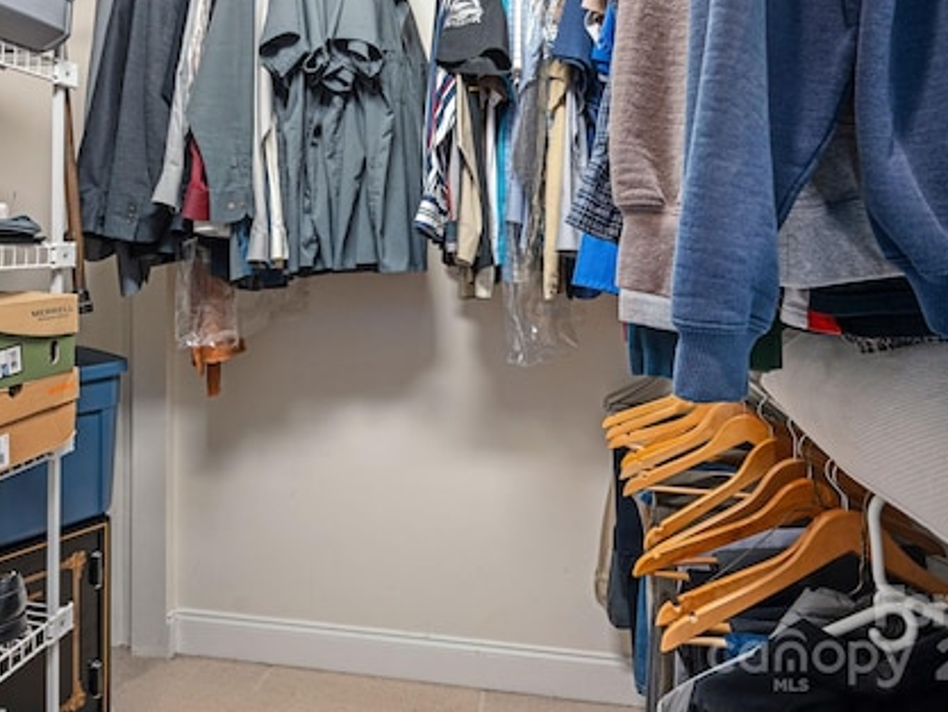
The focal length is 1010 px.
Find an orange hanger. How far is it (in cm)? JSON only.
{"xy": [739, 528], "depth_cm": 121.6}
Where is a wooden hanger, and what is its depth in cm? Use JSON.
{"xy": [792, 572], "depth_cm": 112.4}
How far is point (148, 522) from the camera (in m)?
2.390
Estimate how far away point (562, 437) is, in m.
2.235
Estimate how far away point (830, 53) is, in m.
0.811
